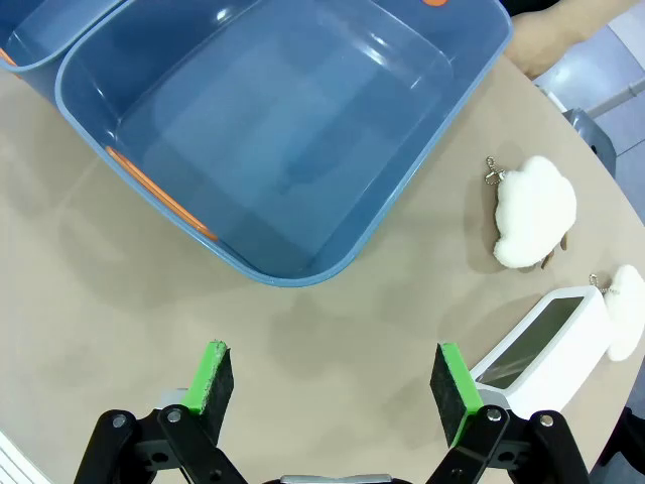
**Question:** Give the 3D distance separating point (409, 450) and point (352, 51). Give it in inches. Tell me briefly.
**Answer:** The straight-line distance between point (409, 450) and point (352, 51) is 13.1 in.

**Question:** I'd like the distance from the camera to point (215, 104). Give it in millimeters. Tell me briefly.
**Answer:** Point (215, 104) appears at a camera distance of 256 mm.

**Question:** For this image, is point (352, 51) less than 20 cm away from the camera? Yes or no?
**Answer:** No.

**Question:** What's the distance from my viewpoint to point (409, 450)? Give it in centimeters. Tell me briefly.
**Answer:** From the lens, point (409, 450) is about 25.2 cm away.

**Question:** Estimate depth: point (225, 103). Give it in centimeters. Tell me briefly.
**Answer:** Measured from the camera, point (225, 103) is 25.8 cm away.

